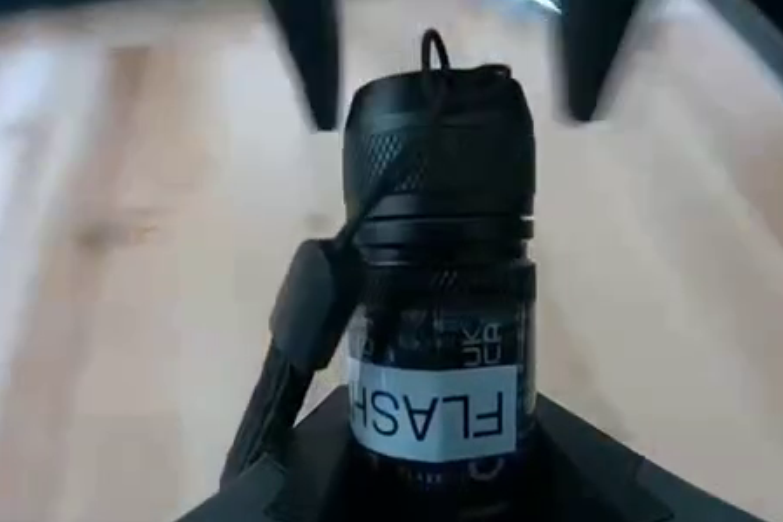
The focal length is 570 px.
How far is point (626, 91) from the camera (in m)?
0.282
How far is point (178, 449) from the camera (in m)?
0.195
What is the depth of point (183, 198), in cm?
26.8
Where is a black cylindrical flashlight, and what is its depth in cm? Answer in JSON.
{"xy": [440, 142], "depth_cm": 7.4}
